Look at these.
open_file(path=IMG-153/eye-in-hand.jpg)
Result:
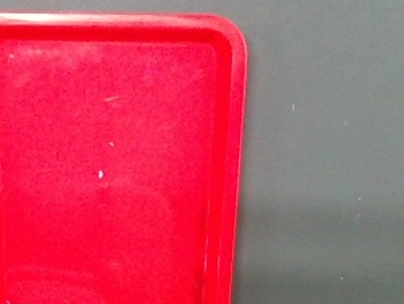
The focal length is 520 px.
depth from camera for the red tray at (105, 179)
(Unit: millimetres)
523 mm

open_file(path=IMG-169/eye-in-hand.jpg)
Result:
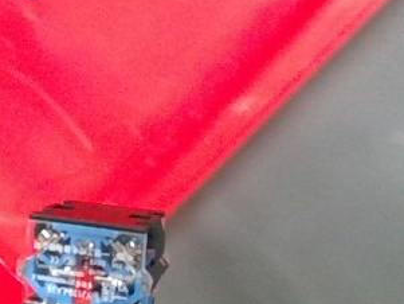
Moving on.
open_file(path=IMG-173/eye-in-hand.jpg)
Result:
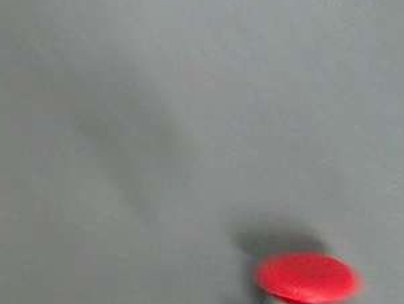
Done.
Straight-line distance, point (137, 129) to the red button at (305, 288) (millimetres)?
101 mm

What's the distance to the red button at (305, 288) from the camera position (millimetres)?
223 mm

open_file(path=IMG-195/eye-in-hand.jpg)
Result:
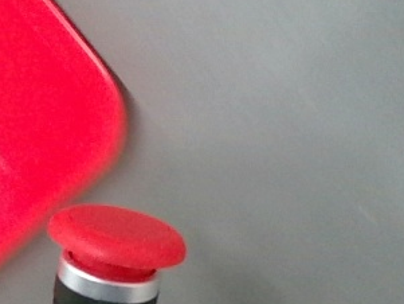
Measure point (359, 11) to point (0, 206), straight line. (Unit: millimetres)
227 mm

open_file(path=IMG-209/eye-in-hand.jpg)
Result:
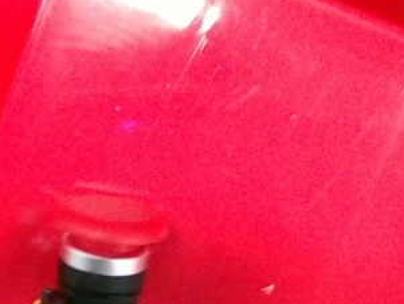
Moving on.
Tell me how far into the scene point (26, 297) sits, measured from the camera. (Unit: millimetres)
181 mm

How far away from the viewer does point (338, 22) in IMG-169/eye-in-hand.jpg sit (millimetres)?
236 mm

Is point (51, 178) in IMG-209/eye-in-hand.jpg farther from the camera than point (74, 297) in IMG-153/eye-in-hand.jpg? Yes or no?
No

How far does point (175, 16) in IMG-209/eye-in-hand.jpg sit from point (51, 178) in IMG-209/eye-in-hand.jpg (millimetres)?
70 mm

